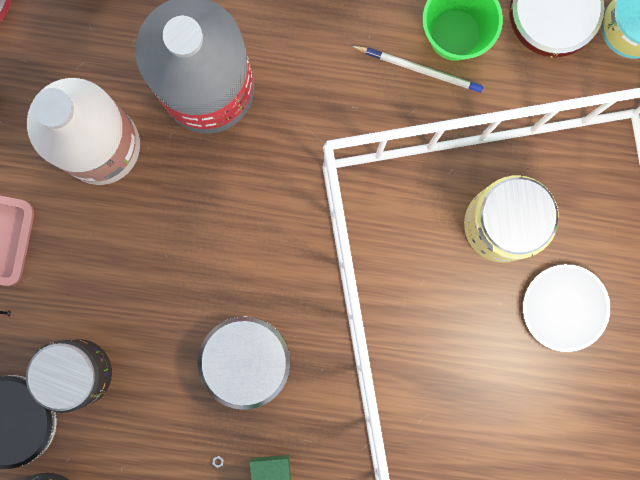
What's the depth of the can seen at x=244, y=362 in this frame?
Around 1.63 m
If I'm looking through this camera, how far away is the pencil seen at x=421, y=69?
Around 1.67 m
depth from camera for the jar seen at x=68, y=375
Around 1.53 m
For this image, determine the depth of pixel x=63, y=227.
Around 1.67 m
what is distance of pixel x=268, y=358 to the camera
Around 1.63 m
How far would I have to move to get from the can seen at x=244, y=362 to the jar seen at x=68, y=375 in a straight line?
Around 0.17 m
